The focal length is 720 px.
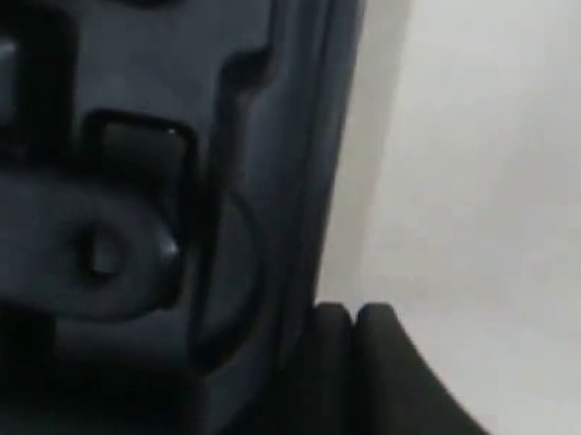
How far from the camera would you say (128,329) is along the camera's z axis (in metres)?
0.124

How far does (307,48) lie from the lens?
0.107m

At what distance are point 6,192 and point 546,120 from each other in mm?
90

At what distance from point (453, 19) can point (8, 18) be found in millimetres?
71

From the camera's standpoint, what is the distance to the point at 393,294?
0.136 meters

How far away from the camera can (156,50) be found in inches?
4.35

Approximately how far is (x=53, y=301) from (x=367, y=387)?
55 millimetres

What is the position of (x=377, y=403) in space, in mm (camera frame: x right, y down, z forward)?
(10, 22, 85)

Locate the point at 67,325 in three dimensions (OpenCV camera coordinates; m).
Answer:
(-0.037, 0.018, 0.125)

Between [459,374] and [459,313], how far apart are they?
1.3cm

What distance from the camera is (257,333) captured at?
0.119m

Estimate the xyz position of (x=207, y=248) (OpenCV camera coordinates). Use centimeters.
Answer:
(-1.3, 0.5, 11.7)

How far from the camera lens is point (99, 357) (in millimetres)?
126

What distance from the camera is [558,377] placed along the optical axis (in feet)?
0.451

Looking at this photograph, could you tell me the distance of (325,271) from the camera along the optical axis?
13.5cm

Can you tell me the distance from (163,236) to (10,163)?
0.026 meters

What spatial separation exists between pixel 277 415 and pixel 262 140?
0.044 metres

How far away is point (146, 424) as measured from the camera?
0.127m
